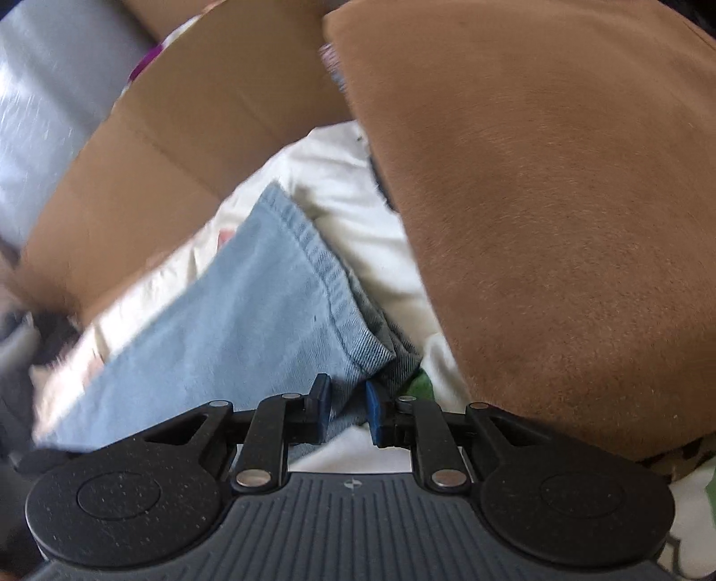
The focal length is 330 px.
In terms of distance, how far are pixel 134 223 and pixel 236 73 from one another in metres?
0.29

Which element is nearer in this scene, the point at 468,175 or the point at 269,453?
the point at 269,453

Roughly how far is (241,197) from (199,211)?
121mm

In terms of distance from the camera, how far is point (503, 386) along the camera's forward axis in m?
0.10

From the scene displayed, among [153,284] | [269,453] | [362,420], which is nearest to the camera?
[269,453]

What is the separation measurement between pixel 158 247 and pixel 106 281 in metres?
0.19

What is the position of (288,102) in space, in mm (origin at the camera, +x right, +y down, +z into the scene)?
(-66, -210, 305)

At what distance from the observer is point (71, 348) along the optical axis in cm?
50.8

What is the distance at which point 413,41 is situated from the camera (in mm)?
114

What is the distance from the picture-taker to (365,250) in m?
0.23

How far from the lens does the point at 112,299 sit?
518 mm

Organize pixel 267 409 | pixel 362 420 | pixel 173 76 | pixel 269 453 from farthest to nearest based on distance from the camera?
pixel 173 76 → pixel 362 420 → pixel 267 409 → pixel 269 453

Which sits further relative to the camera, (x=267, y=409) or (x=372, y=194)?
(x=372, y=194)

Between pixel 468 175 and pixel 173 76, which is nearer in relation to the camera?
pixel 468 175

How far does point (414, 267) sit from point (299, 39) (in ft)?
0.83

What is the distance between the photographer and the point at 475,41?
100 mm

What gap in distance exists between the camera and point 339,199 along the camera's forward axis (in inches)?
10.26

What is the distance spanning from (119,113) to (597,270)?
1.442 ft

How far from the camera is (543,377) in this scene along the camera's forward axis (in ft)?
0.29

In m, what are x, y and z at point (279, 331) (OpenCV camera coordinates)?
(-0.049, 0.024, 0.223)

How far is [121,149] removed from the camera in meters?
0.32

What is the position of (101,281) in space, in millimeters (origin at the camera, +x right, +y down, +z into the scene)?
(-498, -33, 523)

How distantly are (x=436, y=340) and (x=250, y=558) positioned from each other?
14.7 cm
